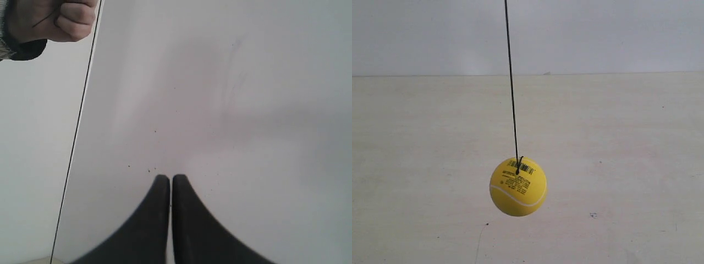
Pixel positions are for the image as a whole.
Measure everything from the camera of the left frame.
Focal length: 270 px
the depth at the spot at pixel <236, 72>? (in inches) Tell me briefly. The camera is separated from the spot at pixel <236, 72> by 34.7 in.
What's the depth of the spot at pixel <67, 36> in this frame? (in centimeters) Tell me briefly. Measured from the camera, the spot at pixel <67, 36> is 41.2 cm away.
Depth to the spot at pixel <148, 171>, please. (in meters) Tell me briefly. In camera coordinates, the spot at pixel <148, 171> has a depth of 0.965 m.
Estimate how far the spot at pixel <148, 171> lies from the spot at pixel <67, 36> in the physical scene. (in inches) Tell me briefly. The spot at pixel <67, 36> and the spot at pixel <148, 171> are 25.1 in apart.
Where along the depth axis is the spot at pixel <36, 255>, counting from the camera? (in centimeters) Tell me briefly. The distance from the camera to the spot at pixel <36, 255> is 105.8 cm.
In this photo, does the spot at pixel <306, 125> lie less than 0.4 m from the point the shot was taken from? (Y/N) N
